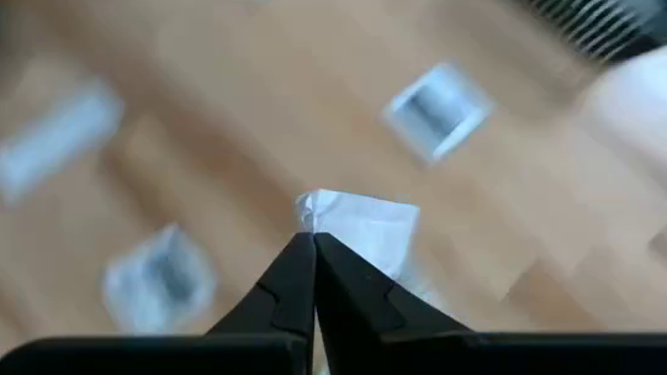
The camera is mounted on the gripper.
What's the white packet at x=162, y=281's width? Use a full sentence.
To grasp the white packet at x=162, y=281, the gripper must open about 64 millimetres.

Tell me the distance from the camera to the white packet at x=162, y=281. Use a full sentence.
The white packet at x=162, y=281 is at a depth of 240 millimetres.

